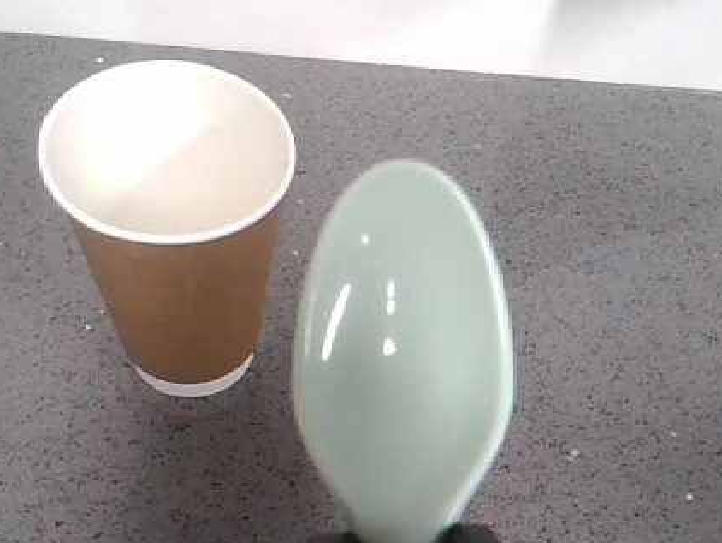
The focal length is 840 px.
Where in the image can you see the spoon?
<401, 341>

